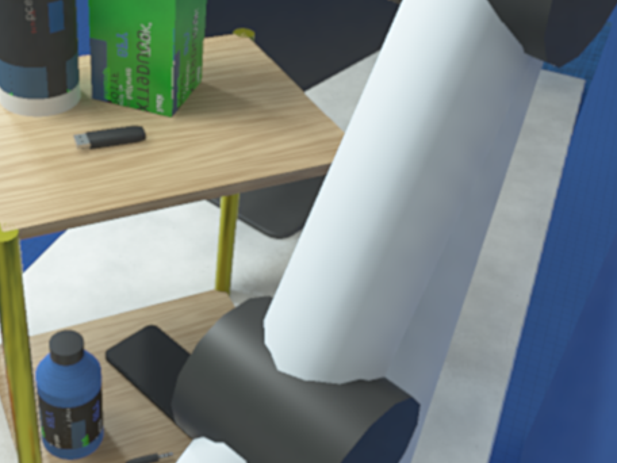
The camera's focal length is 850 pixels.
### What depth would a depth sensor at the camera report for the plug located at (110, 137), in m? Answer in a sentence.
The plug located at (110, 137) lies at roughly 0.592 m from the camera.

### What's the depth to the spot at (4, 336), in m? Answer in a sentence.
In this image, the depth of the spot at (4, 336) is roughly 0.555 m.

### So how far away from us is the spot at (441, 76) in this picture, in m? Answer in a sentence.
The spot at (441, 76) lies at roughly 0.326 m from the camera.

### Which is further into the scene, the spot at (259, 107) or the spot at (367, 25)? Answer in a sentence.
Checking the spot at (259, 107) against the spot at (367, 25), the farther from the camera turns out to be the spot at (367, 25).

